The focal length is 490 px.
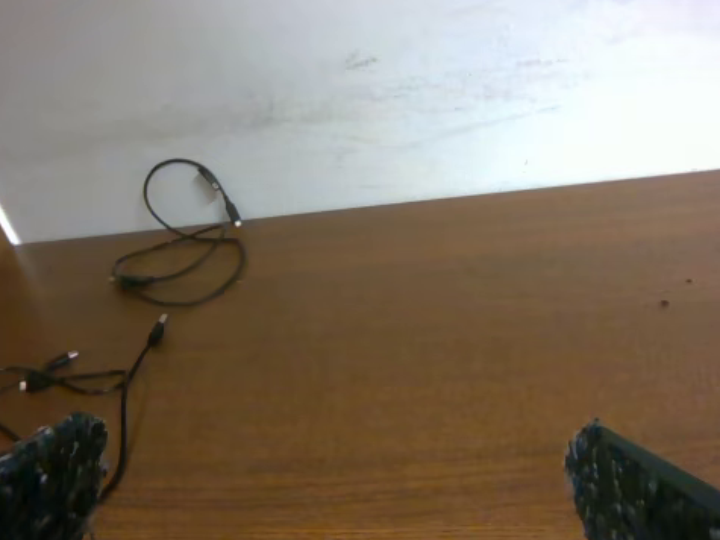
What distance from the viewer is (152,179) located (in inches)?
24.82

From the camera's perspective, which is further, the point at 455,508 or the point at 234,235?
the point at 234,235

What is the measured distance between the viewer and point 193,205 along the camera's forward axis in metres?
0.645

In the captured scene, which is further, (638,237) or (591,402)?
(638,237)

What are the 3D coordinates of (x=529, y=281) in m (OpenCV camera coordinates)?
(0.148, 0.010, 0.433)

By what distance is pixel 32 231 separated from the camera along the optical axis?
679 millimetres

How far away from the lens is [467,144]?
586mm

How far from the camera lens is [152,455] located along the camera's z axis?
31.7 centimetres

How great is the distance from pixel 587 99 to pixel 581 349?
1.091 ft

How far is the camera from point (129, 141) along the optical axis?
0.606 meters

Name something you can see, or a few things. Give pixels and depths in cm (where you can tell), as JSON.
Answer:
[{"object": "looped cable", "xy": [228, 214]}, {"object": "white wall", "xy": [467, 90], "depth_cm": 55.5}]

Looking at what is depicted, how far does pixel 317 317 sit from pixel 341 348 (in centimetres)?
5.0

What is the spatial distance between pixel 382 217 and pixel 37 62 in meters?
0.445

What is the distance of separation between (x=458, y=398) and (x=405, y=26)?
15.63 inches

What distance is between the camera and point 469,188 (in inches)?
24.17

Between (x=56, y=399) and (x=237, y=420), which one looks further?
(x=56, y=399)

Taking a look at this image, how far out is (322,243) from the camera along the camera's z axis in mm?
553

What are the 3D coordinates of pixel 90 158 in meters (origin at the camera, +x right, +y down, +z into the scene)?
(-0.346, -0.143, 0.619)
